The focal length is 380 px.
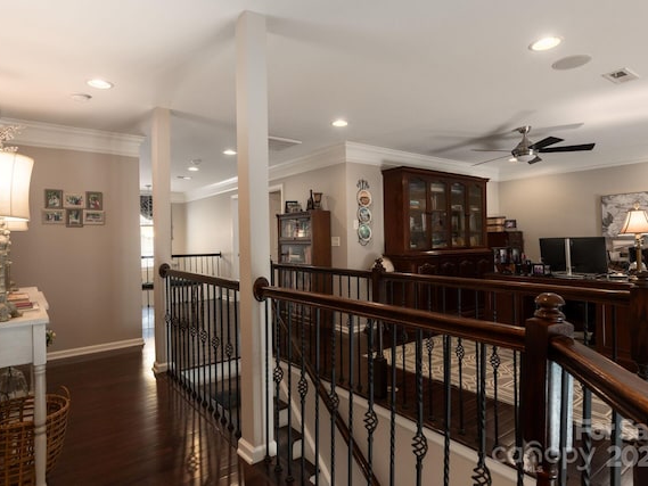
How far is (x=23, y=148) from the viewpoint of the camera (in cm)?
388

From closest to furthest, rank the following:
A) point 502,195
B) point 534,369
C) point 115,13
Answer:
point 534,369 → point 115,13 → point 502,195

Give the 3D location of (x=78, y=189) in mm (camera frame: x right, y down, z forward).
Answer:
(-2640, -575, 4143)

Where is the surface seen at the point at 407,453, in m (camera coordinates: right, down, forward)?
(0.62, 1.57, 2.84)

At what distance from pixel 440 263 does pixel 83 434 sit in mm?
4475

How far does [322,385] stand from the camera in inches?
127

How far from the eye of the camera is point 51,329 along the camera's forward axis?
3977 mm

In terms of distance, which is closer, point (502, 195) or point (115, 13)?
point (115, 13)

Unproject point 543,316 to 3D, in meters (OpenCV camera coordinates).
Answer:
(0.52, 0.18, 0.90)

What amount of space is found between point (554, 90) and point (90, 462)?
14.0 ft

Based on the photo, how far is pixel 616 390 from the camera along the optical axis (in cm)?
66

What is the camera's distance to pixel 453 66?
110 inches

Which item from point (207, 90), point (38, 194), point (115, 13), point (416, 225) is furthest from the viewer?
point (416, 225)

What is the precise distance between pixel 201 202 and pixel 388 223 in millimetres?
5043

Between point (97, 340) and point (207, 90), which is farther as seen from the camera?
point (97, 340)

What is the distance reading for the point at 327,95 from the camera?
3308 millimetres

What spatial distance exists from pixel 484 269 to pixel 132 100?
534 cm

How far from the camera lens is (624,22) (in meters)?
2.21

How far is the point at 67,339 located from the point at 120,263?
92 cm

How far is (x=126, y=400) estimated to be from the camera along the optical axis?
293 centimetres

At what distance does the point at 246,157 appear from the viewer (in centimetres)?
212

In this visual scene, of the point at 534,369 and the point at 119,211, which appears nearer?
the point at 534,369

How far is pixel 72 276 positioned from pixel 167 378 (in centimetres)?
172
